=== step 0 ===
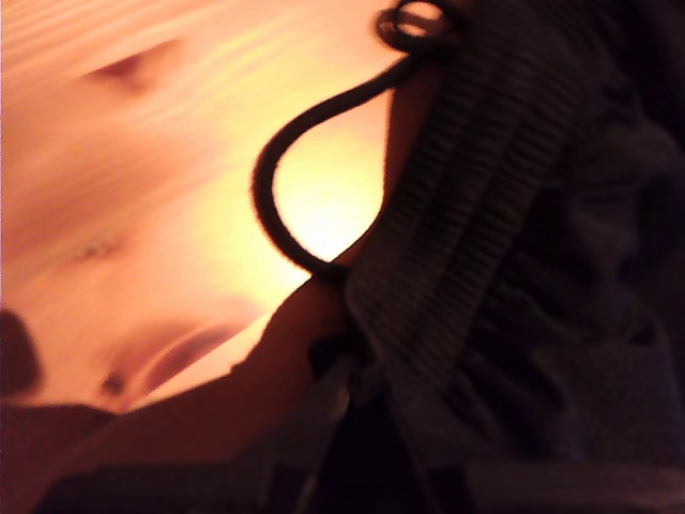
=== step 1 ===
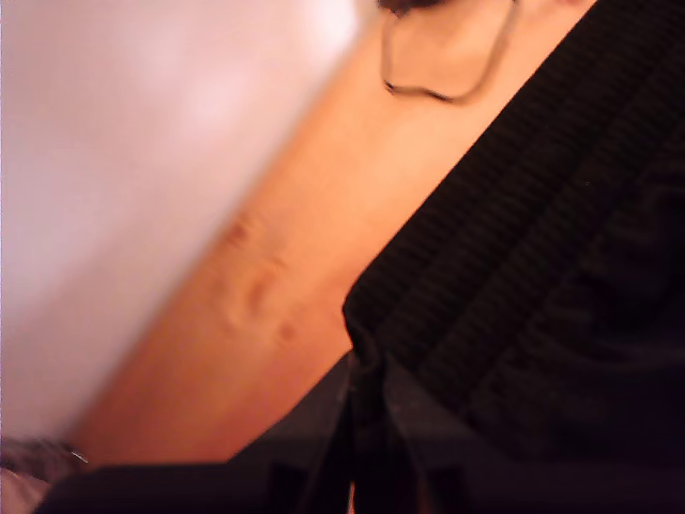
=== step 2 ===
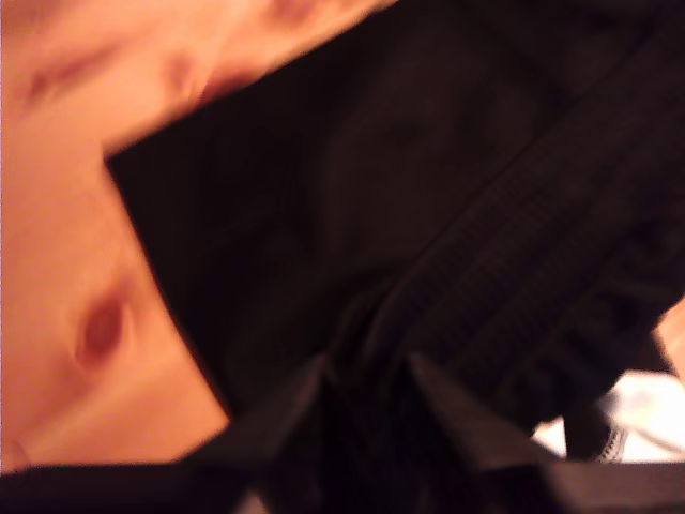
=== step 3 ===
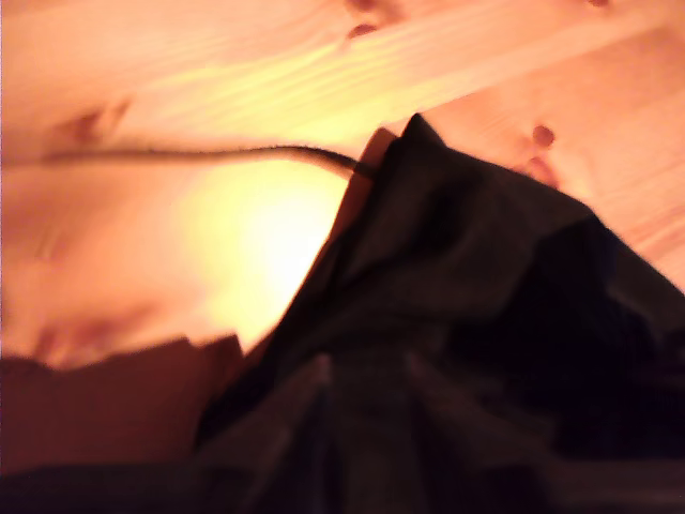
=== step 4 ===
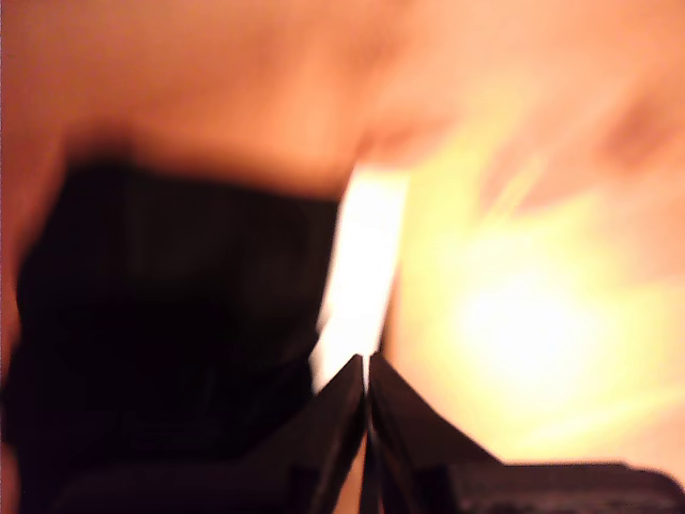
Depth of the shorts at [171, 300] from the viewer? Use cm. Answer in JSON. {"value_cm": 24.0}
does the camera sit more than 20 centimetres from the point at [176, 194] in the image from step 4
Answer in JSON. {"value": true}
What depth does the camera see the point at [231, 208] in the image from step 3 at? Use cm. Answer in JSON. {"value_cm": 21.8}
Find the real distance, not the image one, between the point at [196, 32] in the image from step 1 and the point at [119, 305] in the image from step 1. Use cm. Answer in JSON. {"value_cm": 25.6}
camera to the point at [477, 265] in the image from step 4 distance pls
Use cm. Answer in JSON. {"value_cm": 23.7}
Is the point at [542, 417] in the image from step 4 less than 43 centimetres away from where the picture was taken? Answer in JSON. {"value": true}
